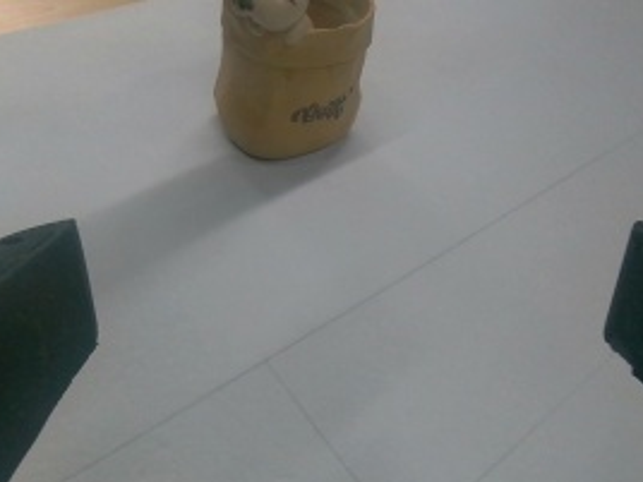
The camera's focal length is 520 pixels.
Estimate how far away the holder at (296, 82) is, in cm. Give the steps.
Actual span ≈ 7.7 cm
Opposite edges: (217, 80), (358, 80)
Span in pixels = 358 − 217 = 141 px
Depth = focal length × actual span / span in pixels = 520 × 7.7 / 141 = 28.4 cm
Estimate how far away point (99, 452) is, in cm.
19.8
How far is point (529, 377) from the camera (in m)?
0.240
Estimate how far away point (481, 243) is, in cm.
28.6
